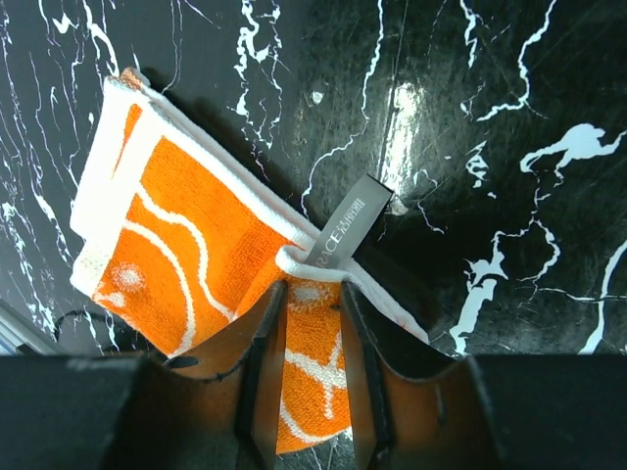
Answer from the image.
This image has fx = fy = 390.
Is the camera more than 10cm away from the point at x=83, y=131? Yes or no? yes
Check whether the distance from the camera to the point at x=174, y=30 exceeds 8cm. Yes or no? yes
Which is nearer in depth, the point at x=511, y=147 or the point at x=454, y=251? the point at x=511, y=147
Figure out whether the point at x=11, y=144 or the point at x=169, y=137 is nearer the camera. the point at x=169, y=137
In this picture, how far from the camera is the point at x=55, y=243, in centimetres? 31.2cm
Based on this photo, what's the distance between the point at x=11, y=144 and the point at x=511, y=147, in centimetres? 34.5cm
